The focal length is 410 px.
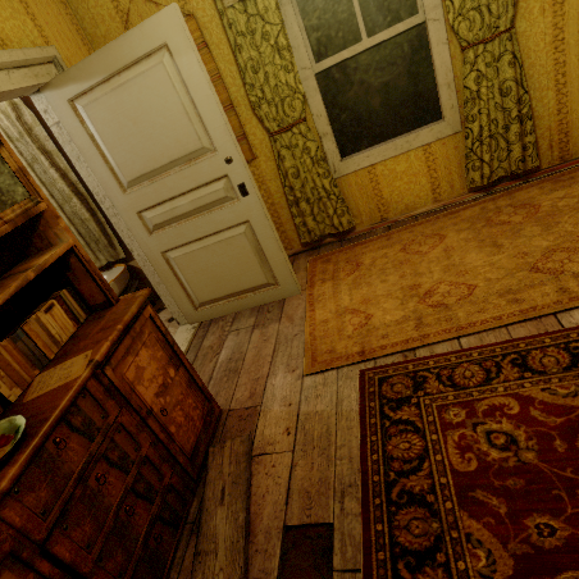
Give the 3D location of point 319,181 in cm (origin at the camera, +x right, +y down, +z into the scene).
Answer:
(25, -92, 369)

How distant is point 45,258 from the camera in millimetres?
1826

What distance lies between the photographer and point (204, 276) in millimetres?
3457

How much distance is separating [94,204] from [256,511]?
3442mm

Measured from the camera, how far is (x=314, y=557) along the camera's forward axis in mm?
1614

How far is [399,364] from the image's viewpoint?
2349 millimetres

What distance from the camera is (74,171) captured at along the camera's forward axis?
4.01 m

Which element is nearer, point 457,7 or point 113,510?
point 113,510

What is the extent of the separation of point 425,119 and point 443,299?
170 centimetres

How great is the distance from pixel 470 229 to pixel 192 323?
2452mm

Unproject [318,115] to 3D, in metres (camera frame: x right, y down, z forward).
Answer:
(0.22, -1.41, 3.53)

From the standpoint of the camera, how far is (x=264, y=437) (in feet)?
7.41

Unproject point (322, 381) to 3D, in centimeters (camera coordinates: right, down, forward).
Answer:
(19, 57, 248)

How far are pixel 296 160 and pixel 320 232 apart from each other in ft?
2.27

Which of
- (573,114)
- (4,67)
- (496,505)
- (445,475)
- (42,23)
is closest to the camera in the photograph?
(496,505)

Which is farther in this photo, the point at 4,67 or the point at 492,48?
the point at 492,48

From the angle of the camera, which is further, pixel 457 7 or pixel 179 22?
pixel 457 7

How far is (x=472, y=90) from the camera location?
3.26m

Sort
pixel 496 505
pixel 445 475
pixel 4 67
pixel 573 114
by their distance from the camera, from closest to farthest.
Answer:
pixel 496 505
pixel 445 475
pixel 4 67
pixel 573 114

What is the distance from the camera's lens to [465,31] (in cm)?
309

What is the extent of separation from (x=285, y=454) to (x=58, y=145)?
3598mm

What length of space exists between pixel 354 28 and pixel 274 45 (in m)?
0.62

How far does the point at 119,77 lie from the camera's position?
275 centimetres
